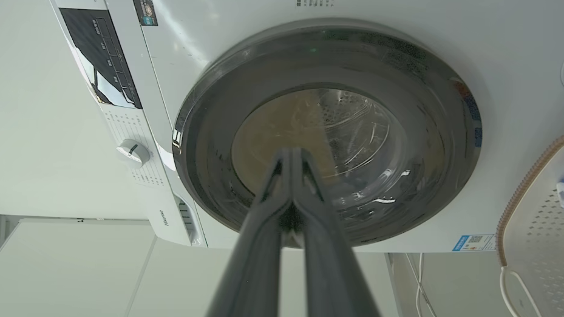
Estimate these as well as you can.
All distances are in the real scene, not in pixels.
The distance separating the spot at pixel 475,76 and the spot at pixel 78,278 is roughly 1.59 metres.
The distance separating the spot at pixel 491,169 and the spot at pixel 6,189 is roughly 1.98 metres.
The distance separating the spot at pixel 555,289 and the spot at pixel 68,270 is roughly 1.66 metres.
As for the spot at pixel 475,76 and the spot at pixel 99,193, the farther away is the spot at pixel 99,193.
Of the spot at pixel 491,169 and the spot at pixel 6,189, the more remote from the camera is the spot at pixel 6,189.
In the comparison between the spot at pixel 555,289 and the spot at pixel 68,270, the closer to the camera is the spot at pixel 555,289.
